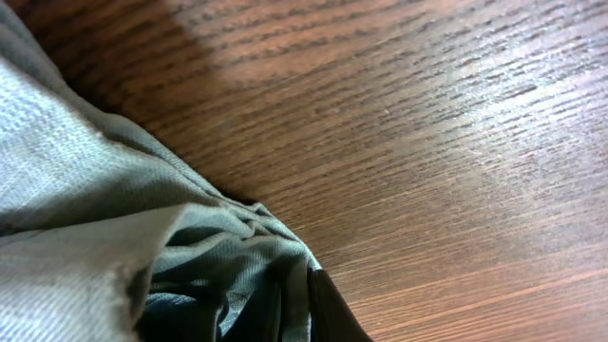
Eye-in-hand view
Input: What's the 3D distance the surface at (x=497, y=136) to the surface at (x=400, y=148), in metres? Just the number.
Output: 0.025
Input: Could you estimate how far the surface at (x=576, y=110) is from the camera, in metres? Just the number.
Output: 0.075
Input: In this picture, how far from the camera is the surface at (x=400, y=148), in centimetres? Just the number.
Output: 7.8
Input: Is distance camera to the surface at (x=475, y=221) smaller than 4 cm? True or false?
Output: False.
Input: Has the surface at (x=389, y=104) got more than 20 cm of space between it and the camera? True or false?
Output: False.
